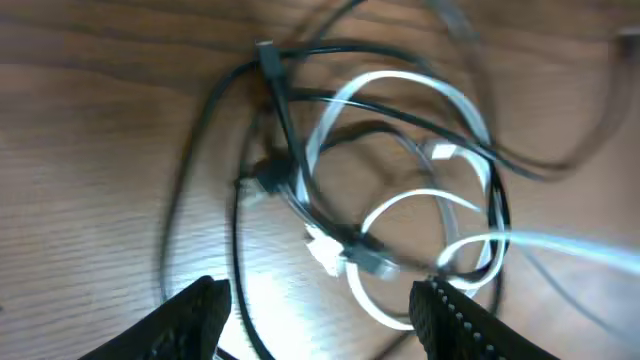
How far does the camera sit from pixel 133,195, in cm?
14.8 centimetres

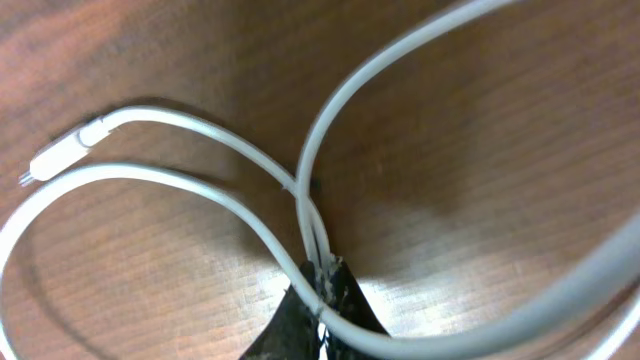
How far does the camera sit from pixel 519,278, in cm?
9.2 centimetres

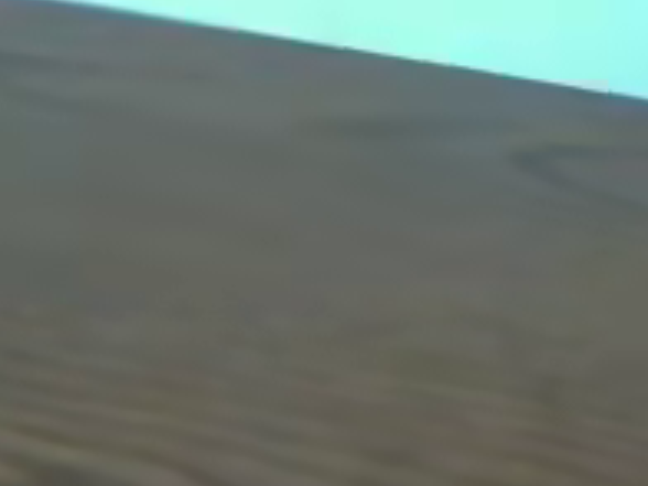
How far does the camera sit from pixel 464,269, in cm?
43.3 centimetres

